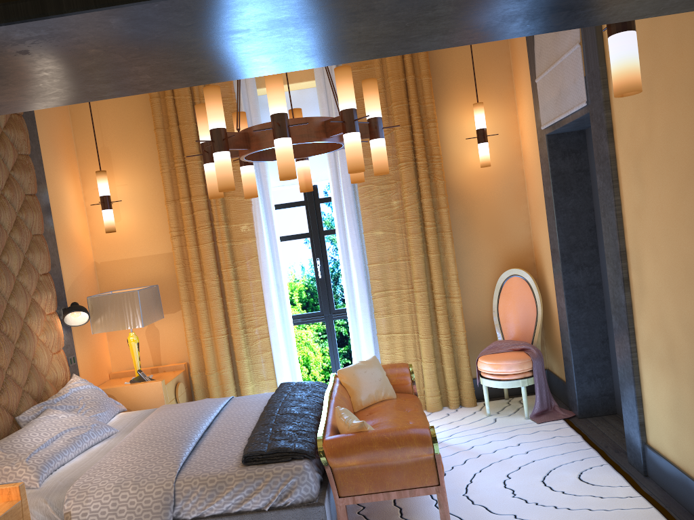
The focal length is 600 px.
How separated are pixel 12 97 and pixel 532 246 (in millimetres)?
4523

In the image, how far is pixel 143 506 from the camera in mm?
2972

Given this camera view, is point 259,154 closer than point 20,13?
No

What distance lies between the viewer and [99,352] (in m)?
5.29

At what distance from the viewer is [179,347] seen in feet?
17.9

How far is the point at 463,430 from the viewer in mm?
4640

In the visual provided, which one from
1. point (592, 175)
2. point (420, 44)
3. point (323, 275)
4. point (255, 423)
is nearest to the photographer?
point (420, 44)

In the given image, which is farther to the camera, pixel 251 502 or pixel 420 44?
pixel 251 502

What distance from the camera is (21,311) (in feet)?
13.3

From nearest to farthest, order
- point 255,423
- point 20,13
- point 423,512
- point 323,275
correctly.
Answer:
point 20,13, point 423,512, point 255,423, point 323,275

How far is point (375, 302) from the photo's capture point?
5241 mm

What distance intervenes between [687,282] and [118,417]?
12.5 feet

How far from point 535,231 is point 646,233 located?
80.1 inches

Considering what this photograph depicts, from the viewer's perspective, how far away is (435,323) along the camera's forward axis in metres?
5.24

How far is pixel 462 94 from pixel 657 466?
331 centimetres

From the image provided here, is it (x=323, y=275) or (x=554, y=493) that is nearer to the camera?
(x=554, y=493)

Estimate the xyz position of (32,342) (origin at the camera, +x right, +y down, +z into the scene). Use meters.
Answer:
(-2.15, 0.48, 4.10)

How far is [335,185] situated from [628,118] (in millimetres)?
2581

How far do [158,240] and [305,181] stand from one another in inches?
82.9

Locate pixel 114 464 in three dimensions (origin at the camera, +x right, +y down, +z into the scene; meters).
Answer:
(-1.27, 1.05, 3.27)

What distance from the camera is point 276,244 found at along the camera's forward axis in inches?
207

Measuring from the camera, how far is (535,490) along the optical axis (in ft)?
11.5

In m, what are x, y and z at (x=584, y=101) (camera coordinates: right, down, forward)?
(1.42, -1.02, 3.59)
